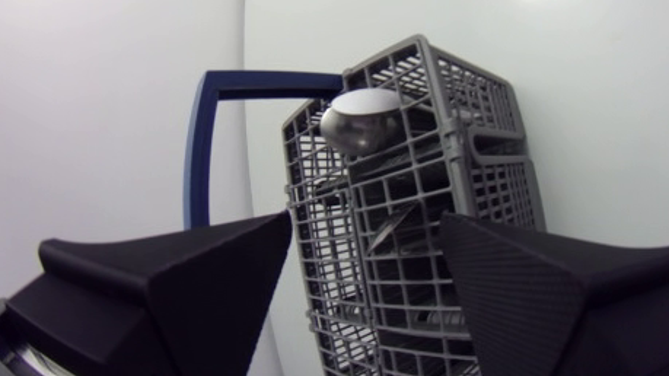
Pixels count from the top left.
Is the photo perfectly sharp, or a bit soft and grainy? A bit soft and grainy
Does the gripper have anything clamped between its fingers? No, its fingers are apart and nothing appears to be clamped between them.
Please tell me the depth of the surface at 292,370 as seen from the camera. I'd say 0.552 m.
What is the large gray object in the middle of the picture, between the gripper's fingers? A plastic cutlery basket
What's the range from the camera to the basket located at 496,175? The depth is 0.171 m.
